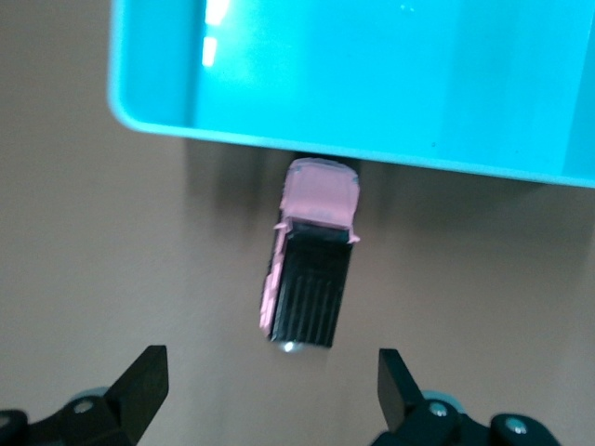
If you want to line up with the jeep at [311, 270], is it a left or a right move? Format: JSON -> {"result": "right"}
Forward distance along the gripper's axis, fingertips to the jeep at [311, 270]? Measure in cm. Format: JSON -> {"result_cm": 7.4}
